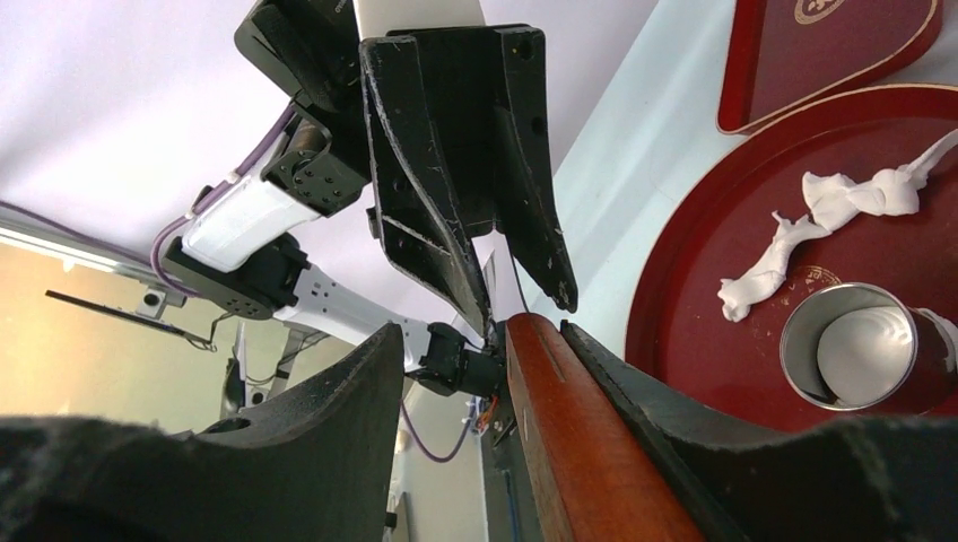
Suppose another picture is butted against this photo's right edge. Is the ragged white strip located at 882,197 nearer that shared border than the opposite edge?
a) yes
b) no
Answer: a
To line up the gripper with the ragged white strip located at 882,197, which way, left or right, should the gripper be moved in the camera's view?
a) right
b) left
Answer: a
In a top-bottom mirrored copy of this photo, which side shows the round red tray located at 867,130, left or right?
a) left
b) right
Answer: b
